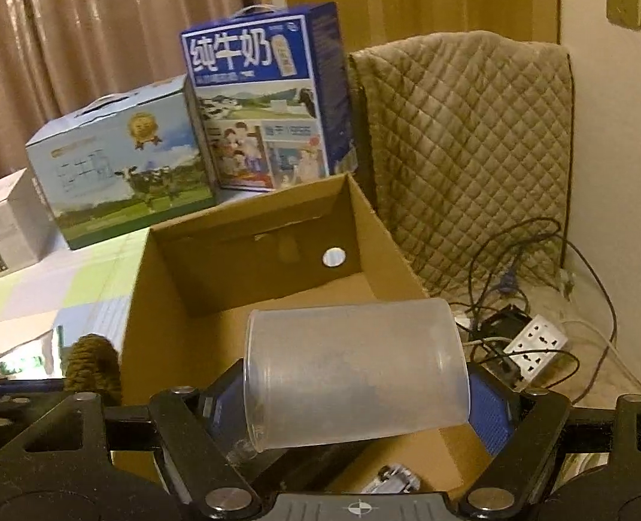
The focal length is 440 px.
<question>Estimate how far from the lens pixel [566, 508] is.
A: 0.103 m
B: 0.023 m
C: 0.049 m</question>
<answer>C</answer>
<question>From this vantage point, how far off is pixel [297, 485]?
A: 0.149 m
B: 0.283 m</question>
<answer>B</answer>
<question>What is the depth value of pixel [92, 162]?
A: 0.161 m
B: 0.611 m
C: 0.313 m</question>
<answer>B</answer>
